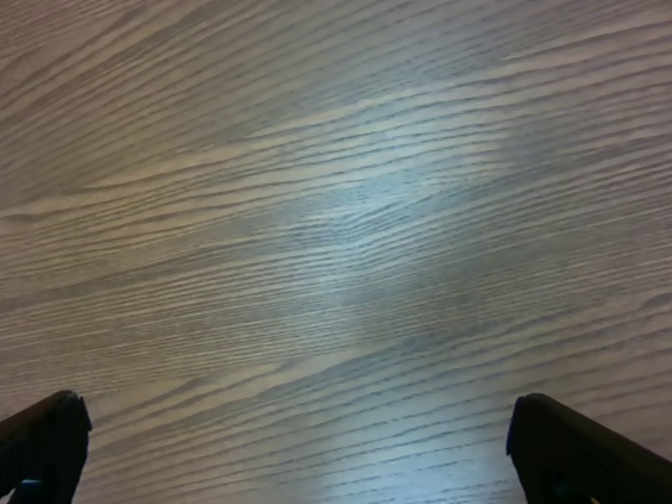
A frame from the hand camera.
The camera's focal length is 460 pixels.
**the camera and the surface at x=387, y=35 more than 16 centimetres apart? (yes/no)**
Yes

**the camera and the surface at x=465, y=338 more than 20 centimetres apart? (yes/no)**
Yes

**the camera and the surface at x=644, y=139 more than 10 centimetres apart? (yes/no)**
Yes

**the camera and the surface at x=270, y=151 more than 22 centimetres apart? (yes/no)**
Yes

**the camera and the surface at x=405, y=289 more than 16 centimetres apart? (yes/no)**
Yes

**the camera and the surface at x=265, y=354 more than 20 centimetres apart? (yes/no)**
Yes

